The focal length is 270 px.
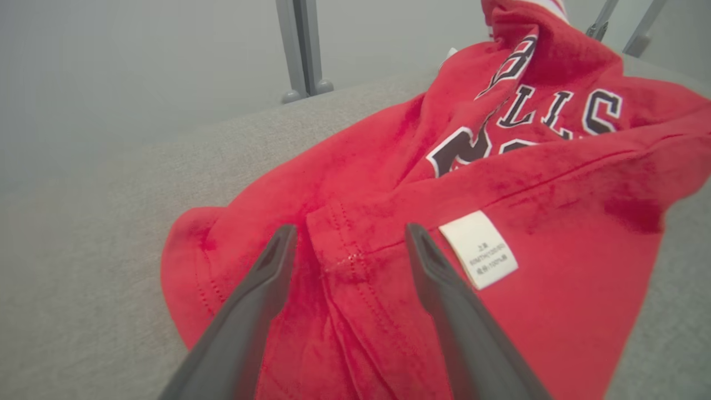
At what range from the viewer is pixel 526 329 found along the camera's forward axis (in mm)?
112

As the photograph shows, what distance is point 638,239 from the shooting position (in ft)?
0.457

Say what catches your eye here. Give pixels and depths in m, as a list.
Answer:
- jersey [499, 183]: 0.136 m

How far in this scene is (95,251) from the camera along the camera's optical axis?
15.3 cm

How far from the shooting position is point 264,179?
15.3 cm

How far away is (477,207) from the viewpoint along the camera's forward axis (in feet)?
0.442

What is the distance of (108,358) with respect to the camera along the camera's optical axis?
0.112 meters

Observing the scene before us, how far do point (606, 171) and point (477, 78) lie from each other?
10.7 cm

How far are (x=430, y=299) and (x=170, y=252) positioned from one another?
11.4 cm

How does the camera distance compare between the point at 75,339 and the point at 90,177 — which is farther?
the point at 90,177

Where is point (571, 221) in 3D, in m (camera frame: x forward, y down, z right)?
(0.141, 0.014, 0.113)

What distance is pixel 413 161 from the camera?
16.3 cm

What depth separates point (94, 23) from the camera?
0.341 metres

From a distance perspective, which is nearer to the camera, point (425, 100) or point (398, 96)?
point (425, 100)

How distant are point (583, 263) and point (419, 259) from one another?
10.2cm

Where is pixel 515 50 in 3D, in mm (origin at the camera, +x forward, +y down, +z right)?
(202, -108, 120)

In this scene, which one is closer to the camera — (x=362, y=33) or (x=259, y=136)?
(x=259, y=136)

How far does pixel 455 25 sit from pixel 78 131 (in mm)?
771
